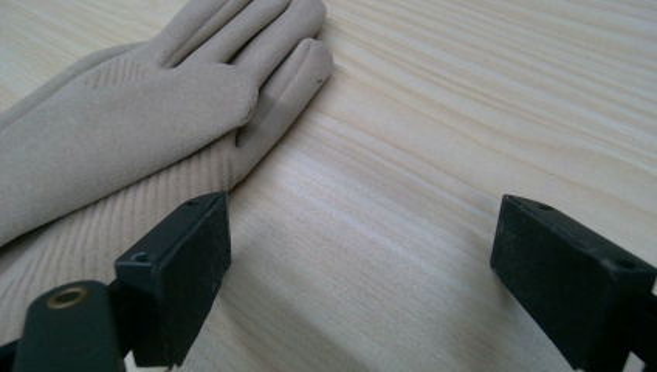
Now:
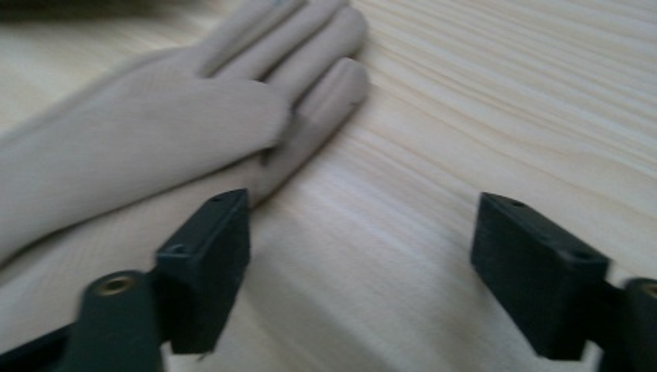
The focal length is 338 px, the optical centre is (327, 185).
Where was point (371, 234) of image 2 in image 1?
[359, 233]
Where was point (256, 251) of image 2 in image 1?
[235, 251]
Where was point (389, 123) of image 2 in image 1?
[378, 118]
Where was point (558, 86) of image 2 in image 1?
[549, 80]
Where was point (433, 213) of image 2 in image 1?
[424, 210]
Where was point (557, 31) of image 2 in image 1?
[546, 27]
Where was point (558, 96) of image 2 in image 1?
[549, 91]
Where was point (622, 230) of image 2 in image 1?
[617, 226]
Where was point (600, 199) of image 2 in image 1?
[594, 194]
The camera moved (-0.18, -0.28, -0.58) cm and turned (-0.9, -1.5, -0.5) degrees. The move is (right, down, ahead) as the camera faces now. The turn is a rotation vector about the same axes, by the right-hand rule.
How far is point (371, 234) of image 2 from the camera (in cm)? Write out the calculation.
In image 1: (359, 233)
Lens distortion: small
Corrected for the turn = (359, 233) rotated by (0.9, 1.5, 0.5) degrees = (367, 228)
Parallax in y = 228 - 234 = -6 px, too small to triangulate
Depth ≈ 11.4 cm
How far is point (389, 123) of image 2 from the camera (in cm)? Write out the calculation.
In image 1: (378, 118)
Lens distortion: small
Corrected for the turn = (378, 118) rotated by (0.9, 1.5, 0.5) degrees = (388, 113)
Parallax in y = 113 - 123 = -10 px
Pixels from centre = 113 - 185 = -72 px
Depth = (focal length · move down - pixels from centre · move ahead) / parallax = (338 · (-0.28) - (-72) · (-0.58)) / (-10) = (-94.64 - 41.76) / (-10) = -136.4 / (-10) = 13.6 cm
